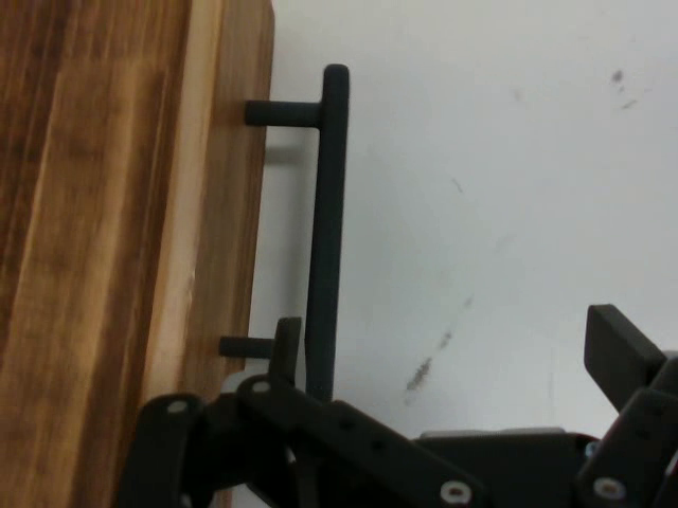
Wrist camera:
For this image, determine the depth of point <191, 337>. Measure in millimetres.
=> 248 mm
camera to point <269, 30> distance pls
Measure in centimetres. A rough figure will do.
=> 40 cm
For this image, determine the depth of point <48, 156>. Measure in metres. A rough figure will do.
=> 0.26 m
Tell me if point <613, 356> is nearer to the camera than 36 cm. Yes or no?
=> Yes
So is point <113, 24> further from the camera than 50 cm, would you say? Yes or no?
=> No
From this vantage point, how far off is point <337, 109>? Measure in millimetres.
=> 325 mm
